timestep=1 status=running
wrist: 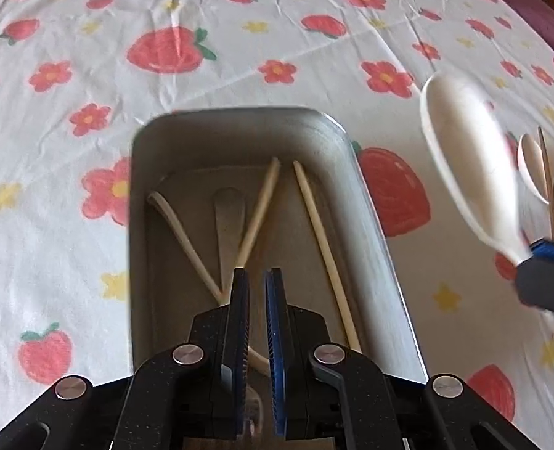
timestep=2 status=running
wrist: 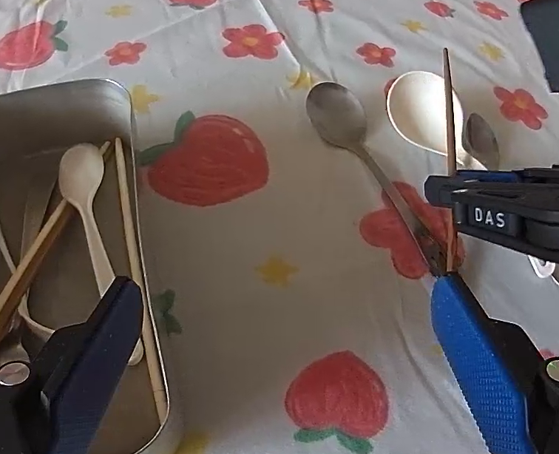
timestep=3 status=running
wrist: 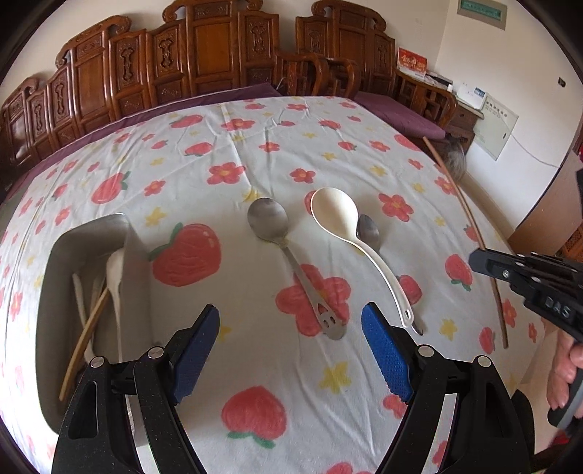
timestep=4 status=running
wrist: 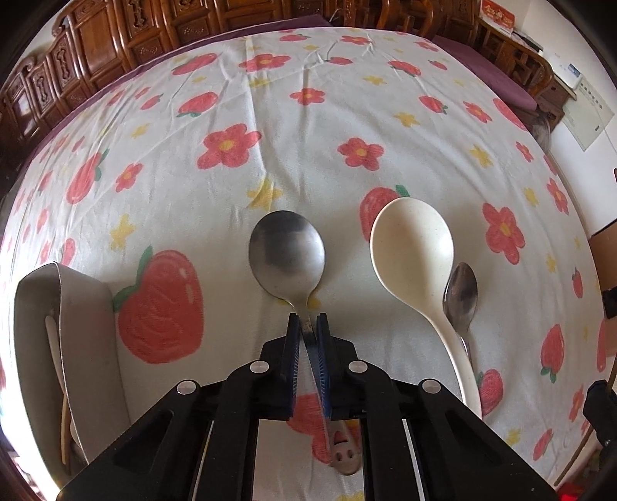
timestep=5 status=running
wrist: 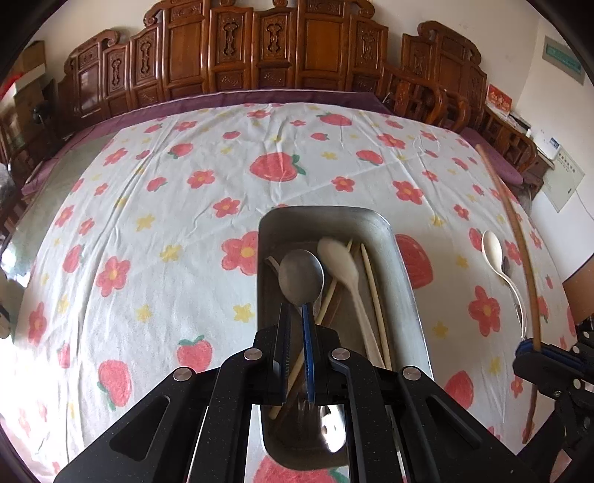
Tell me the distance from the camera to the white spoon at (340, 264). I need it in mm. 219mm.
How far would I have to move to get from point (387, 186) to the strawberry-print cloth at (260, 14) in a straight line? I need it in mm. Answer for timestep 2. 223mm.
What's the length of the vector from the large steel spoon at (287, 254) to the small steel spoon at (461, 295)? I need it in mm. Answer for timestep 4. 106mm.
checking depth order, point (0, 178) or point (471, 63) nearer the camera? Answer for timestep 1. Point (0, 178).
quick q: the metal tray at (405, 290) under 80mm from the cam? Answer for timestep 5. No.
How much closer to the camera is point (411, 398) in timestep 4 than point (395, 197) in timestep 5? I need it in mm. 242mm.
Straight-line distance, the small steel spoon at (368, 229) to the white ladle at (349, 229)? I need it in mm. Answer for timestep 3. 22mm.
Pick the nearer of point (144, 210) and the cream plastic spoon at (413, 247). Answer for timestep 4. The cream plastic spoon at (413, 247).
